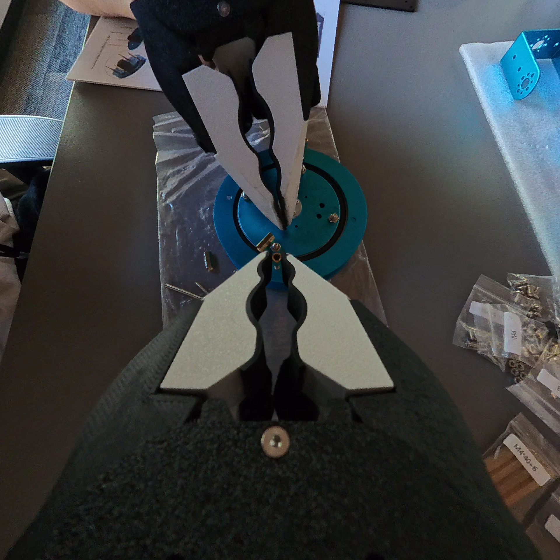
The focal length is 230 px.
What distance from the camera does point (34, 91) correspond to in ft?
4.093

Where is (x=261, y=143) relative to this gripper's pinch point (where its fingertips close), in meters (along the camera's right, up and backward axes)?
(-0.018, 0.119, -0.079)

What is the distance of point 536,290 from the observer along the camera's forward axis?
186 mm

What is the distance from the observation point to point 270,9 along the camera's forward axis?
0.120 meters

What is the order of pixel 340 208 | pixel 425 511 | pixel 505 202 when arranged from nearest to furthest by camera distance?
pixel 425 511, pixel 340 208, pixel 505 202

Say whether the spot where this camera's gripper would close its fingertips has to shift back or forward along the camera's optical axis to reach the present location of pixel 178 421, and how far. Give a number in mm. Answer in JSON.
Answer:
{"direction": "back", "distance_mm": 95}

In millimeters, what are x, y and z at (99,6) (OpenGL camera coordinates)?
(-206, 312, -268)

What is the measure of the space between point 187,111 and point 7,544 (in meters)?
0.288

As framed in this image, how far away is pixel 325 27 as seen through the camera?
0.276 metres

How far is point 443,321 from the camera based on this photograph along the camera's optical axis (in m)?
0.184

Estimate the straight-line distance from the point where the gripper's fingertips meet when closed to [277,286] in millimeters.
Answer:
33

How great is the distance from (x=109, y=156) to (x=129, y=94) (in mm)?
82

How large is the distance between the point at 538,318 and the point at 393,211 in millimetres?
136

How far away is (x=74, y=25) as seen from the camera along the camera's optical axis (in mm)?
1393

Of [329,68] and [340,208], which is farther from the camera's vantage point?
[329,68]

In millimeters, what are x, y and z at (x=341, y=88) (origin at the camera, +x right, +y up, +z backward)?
(66, 206, -253)

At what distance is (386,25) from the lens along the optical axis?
279mm

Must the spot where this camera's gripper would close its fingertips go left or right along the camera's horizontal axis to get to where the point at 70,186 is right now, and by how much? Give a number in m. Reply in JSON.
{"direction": "left", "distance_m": 0.198}

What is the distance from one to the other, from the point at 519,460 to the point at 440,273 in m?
0.133

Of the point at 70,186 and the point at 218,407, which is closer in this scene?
the point at 218,407

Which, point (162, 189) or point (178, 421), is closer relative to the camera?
point (178, 421)

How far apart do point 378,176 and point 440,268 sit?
101 millimetres

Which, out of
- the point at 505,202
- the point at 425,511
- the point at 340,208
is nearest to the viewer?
the point at 425,511

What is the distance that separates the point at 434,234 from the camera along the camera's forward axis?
20.5 centimetres

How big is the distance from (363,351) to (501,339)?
165mm

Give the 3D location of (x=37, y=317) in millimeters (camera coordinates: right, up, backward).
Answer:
(-194, -30, -188)

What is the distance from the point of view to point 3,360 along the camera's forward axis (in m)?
0.179
